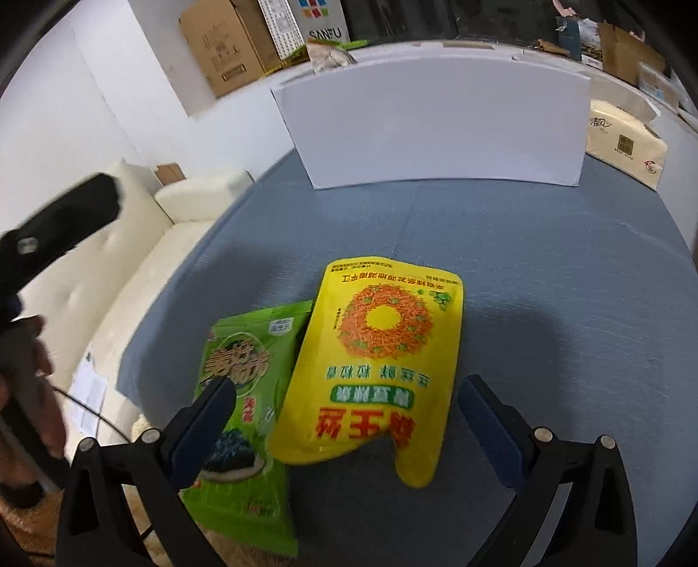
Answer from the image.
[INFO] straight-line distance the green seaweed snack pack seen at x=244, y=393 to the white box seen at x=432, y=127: 0.239 m.
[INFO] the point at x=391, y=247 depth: 0.188 m.
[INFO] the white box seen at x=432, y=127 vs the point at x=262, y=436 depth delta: 0.061 m.
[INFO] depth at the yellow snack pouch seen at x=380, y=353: 0.121 m.
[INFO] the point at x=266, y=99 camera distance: 0.492 m.
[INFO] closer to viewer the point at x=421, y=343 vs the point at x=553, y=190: The point at x=421, y=343.
